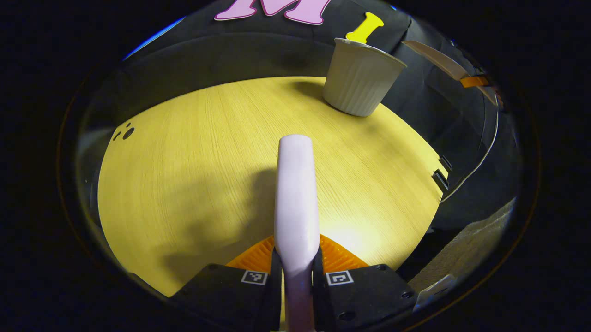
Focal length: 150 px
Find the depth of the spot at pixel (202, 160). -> 21.9 centimeters
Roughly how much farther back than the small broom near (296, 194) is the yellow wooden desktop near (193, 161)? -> 9.4 centimeters
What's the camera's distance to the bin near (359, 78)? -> 26.8 centimeters
